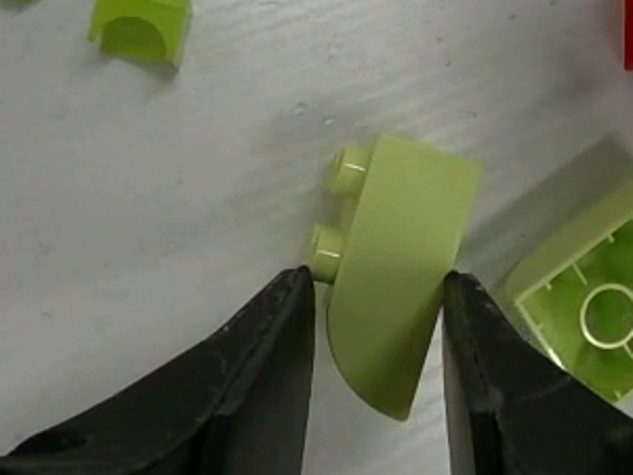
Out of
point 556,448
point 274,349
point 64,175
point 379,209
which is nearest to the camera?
point 556,448

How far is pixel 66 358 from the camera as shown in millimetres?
171

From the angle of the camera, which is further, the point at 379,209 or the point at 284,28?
the point at 284,28

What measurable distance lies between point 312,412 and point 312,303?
4.7 centimetres

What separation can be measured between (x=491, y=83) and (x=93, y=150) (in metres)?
0.083

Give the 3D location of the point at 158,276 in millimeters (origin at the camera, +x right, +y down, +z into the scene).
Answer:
(-31, 8, 171)

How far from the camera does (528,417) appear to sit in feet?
0.264

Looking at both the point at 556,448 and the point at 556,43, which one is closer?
the point at 556,448

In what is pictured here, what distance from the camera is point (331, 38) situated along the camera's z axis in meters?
0.171

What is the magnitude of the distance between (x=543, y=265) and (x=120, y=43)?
0.308ft

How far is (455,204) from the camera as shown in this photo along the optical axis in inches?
5.52

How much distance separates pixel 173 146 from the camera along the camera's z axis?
0.556 ft

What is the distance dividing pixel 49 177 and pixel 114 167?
0.012 m

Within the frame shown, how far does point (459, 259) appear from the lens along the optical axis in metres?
0.177

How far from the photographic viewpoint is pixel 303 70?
0.171 metres

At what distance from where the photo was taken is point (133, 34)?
6.24 inches

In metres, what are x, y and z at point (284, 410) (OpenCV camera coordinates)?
(-0.004, 0.023, 0.111)
